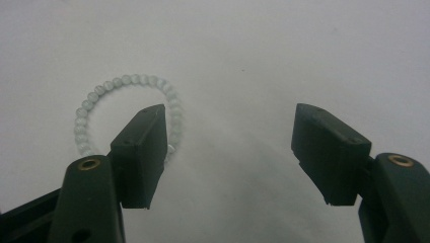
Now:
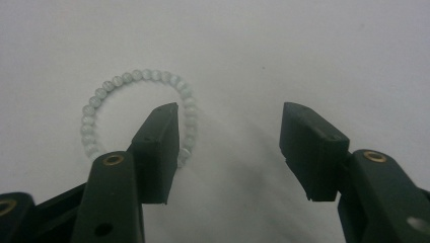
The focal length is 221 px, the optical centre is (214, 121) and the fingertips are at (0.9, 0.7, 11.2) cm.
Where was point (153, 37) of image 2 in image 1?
[142, 45]
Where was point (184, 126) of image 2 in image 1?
[170, 125]
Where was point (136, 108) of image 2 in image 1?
[125, 110]
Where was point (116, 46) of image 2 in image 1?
[107, 53]
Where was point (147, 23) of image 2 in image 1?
[136, 32]
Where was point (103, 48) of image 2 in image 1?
[95, 55]
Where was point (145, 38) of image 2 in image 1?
[134, 46]
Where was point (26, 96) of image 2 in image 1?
[24, 101]
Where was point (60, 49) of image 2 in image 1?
[55, 57]
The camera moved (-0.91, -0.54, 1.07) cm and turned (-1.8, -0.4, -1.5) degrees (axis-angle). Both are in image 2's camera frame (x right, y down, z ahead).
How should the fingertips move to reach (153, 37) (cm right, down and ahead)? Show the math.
In image 1: (142, 45)
Lens distortion: small
With the camera's turn undone = (142, 45) rotated by (1.8, 0.4, 1.5) degrees = (145, 35)
Shift in x = 145 − 153 = -8 px, too small to triangulate
Estimated depth ≈ 14.3 cm
Right of the camera = (x − centre x) × depth / focal length = (153 − 214) × 14.3 / 221 = -3.9 cm
Down from the camera = (y − centre y) × depth / focal length = (37 − 121) × 14.3 / 221 = -5.4 cm
From the fingertips = (right, down, depth) − fingertips = (-3.9, -5.4, 14.3) − (0.9, 0.7, 11.2) = (-4.8, -6.1, 3.1) cm
Between the fingers? no
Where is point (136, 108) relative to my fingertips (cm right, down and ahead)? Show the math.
In image 1: (125, 110)
Lens distortion: small
With the camera's turn undone = (125, 110) rotated by (1.8, 0.4, 1.5) degrees = (127, 101)
Shift in x = 127 − 136 = -9 px, too small to triangulate
Estimated depth ≈ 12.2 cm
Right of the camera = (x − centre x) × depth / focal length = (136 − 214) × 12.2 / 221 = -4.3 cm
Down from the camera = (y − centre y) × depth / focal length = (108 − 121) × 12.2 / 221 = -0.7 cm
From the fingertips = (right, down, depth) − fingertips = (-4.3, -0.7, 12.2) − (0.9, 0.7, 11.2) = (-5.2, -1.4, 1.0) cm
Between the fingers? no
